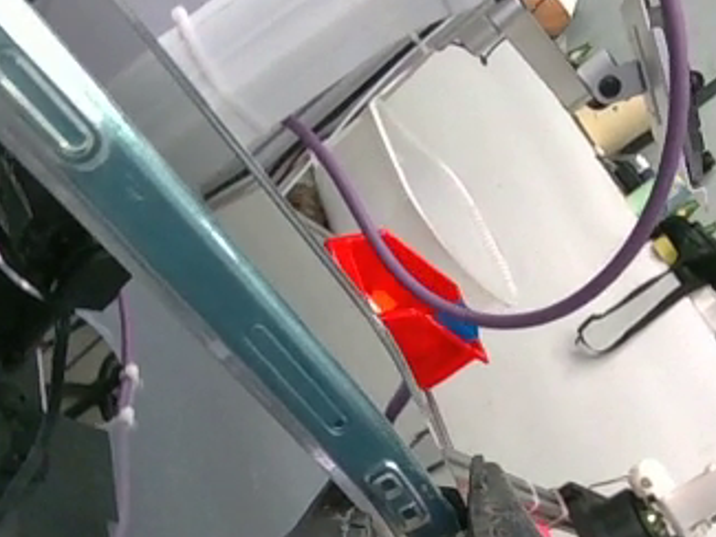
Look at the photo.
Ranking pixel <179, 439> and pixel <40, 419> by depth, the farther comes out as pixel <179, 439>.
Ranking pixel <628, 159> and pixel <591, 511> by depth, the farther comes out as pixel <628, 159>.
Ranking pixel <415, 100> and pixel <261, 480> by depth, the farther comes out as pixel <415, 100>.
Pixel <283, 152> lies at roughly 81.0 cm from the camera.
A string stretched from pixel <591, 511> to pixel <283, 152> would measure 55.6 cm.
The Euclidean distance from pixel <40, 419> to pixel <628, 159> measures 255.0 cm.
The segment joining pixel <415, 100> and pixel <179, 439> has a length of 264.1 cm.
